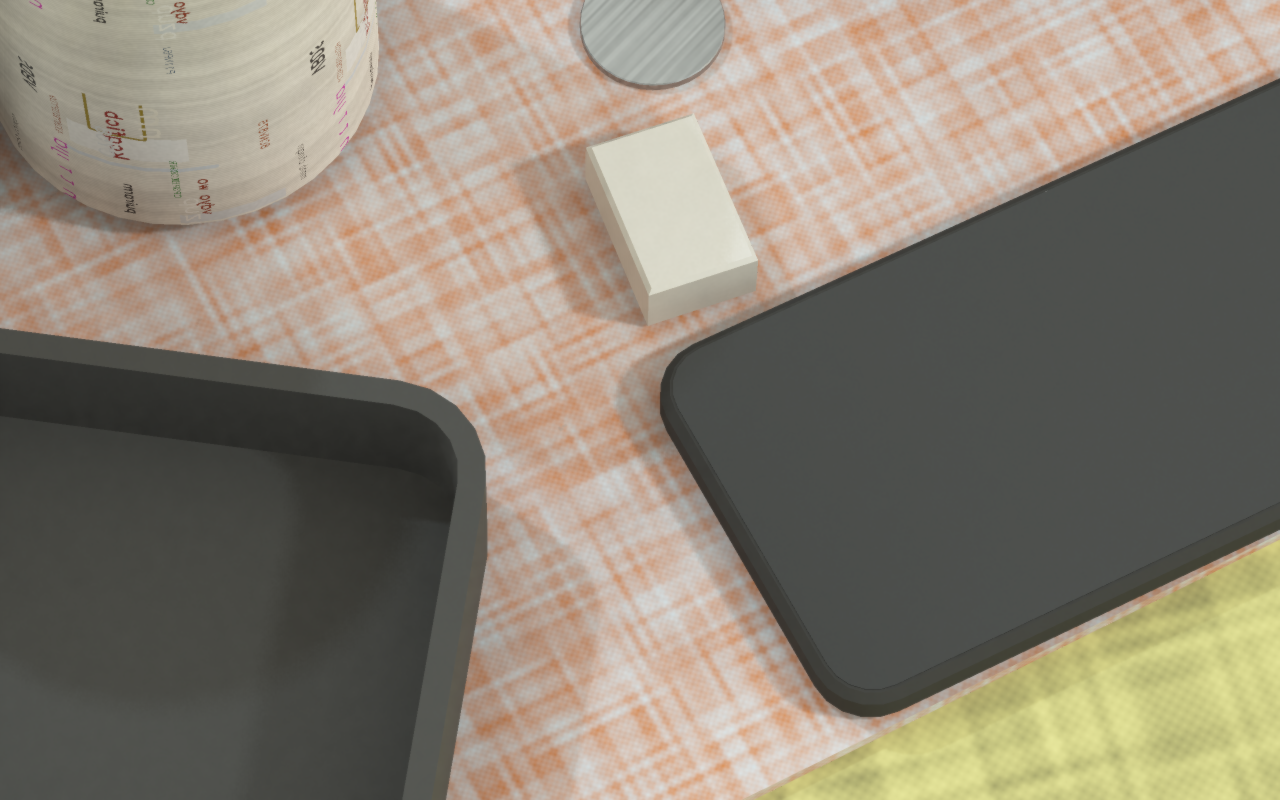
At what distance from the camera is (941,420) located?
811 mm

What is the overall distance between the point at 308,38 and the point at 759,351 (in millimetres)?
92

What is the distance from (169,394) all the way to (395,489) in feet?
0.13

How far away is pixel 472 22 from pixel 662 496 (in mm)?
97

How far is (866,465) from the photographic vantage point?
807 millimetres

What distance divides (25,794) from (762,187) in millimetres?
164

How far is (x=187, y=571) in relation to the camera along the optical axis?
802 mm

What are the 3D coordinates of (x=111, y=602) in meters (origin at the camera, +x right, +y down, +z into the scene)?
(-0.086, 0.033, 0.799)

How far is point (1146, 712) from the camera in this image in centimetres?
79.9

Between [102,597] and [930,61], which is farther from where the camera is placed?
[930,61]

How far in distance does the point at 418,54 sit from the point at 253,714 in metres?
0.13

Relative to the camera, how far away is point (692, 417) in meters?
0.81

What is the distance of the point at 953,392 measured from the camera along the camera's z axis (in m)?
0.81

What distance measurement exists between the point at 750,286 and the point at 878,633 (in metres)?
0.07

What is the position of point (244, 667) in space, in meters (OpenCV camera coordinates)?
(-0.064, 0.043, 0.794)

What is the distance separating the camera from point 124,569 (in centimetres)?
80.2

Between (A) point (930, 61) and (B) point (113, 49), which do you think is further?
(A) point (930, 61)

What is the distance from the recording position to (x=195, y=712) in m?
0.79

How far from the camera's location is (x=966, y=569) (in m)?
0.80

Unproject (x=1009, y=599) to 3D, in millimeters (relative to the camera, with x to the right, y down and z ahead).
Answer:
(60, 32, 796)

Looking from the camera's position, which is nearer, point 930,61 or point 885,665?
point 885,665
